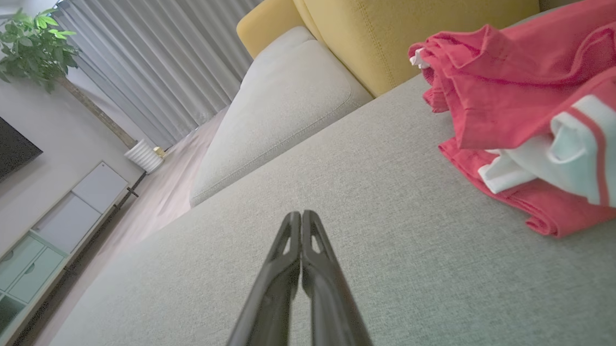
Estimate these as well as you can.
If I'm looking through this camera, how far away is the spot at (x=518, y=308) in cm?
14.0 centimeters
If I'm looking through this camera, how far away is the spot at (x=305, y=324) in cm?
19.4 centimeters
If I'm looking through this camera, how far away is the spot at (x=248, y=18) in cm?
261.1 centimeters
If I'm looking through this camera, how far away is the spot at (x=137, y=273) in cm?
42.7 centimeters
